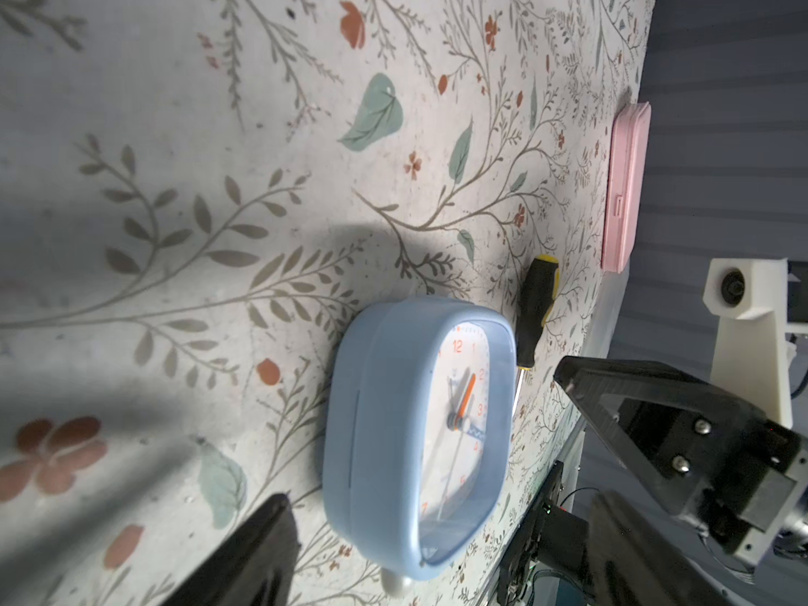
| lens-to-alarm seen at (419, 423) distance | 4.4 inches. |
| the screwdriver seen at (536, 297) lateral position vs fingertips | Right by 2.8 inches. |
| claw alignment to the alarm seen at (419, 423) | Left by 0.2 inches, up by 0.3 inches. |
| the screwdriver seen at (536, 297) camera depth | 10.6 inches. |
